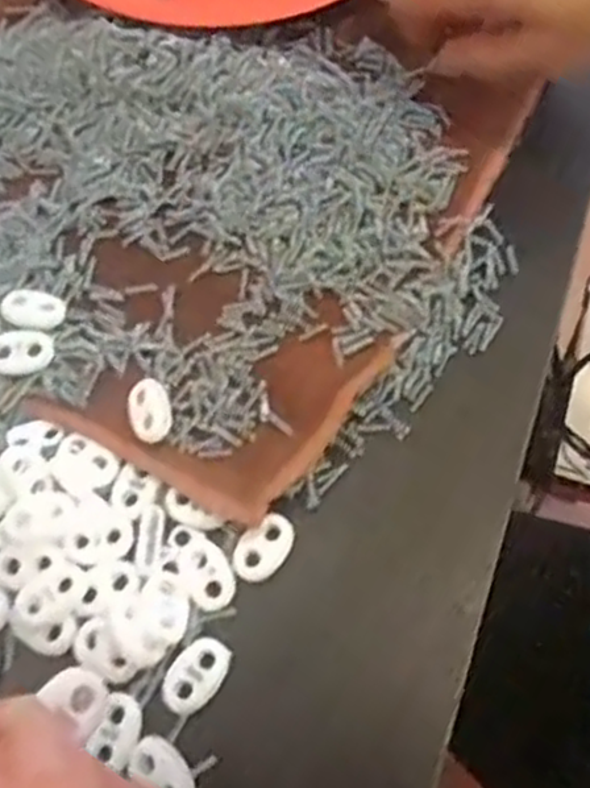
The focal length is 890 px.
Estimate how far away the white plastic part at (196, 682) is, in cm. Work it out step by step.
Edges: (219, 641), (171, 712)
Physical size ~ 2.6 cm
Size in pixels = sqrt((219 - 171)**2 + (712 - 641)**2) = 86 px
Distance from the camera = focal length * physical size / size in pixels = 890 * 2.6 / 86 = 26.9 cm
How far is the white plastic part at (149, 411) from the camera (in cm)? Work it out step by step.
Edges: (149, 378), (149, 444)
Physical size ~ 2.3 cm
Size in pixels = 444 - 378 = 66 px
Distance from the camera = focal length * physical size / size in pixels = 890 * 2.3 / 66 = 31.0 cm
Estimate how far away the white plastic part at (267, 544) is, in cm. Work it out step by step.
Edges: (236, 575), (290, 522)
Physical size ~ 2.5 cm
Size in pixels = sqrt((290 - 236)**2 + (575 - 522)**2) = 76 px
Distance from the camera = focal length * physical size / size in pixels = 890 * 2.5 / 76 = 29.3 cm
